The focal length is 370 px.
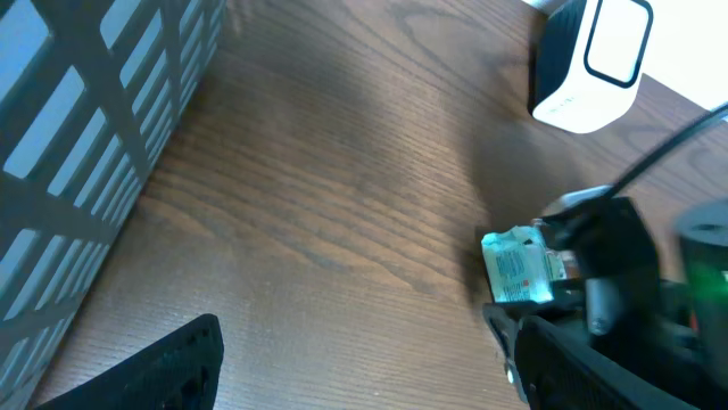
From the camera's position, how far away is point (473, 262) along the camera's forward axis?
33.7 cm

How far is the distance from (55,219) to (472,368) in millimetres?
311

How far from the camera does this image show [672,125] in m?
0.491

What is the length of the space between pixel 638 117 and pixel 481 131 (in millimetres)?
255

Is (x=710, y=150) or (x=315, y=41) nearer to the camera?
(x=315, y=41)

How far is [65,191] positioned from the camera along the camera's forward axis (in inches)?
4.08

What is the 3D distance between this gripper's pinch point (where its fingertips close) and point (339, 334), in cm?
19.9

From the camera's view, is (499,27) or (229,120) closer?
(229,120)

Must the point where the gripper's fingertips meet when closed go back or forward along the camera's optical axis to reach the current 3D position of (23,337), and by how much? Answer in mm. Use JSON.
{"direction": "forward", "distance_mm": 31}

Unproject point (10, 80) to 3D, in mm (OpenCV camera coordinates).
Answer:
(-62, -22, 64)

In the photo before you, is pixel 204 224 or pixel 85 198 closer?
pixel 85 198

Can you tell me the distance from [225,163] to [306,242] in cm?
8.4

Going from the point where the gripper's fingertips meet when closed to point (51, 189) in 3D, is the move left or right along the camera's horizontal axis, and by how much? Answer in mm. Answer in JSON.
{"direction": "left", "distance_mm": 81}

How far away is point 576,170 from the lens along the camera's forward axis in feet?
1.338

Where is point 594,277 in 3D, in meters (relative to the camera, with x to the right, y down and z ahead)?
(0.131, 0.042, 0.211)

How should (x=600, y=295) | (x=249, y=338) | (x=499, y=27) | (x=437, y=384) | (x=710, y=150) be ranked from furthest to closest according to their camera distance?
(x=710, y=150)
(x=499, y=27)
(x=437, y=384)
(x=249, y=338)
(x=600, y=295)

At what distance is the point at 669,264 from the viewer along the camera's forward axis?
1.427 ft

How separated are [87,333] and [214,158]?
0.136 meters

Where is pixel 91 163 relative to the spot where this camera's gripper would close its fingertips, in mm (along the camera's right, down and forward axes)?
(-84, -46, 17)

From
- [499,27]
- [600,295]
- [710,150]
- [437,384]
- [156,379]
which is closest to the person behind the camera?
[156,379]

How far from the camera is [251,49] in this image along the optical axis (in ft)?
0.976

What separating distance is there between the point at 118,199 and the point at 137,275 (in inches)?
3.69

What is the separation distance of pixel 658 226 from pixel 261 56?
0.484m

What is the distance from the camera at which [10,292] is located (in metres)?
0.100

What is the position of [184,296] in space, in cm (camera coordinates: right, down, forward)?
(-12.4, 6.2, 24.9)

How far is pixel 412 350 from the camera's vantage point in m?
0.301

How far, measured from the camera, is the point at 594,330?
20.9 cm
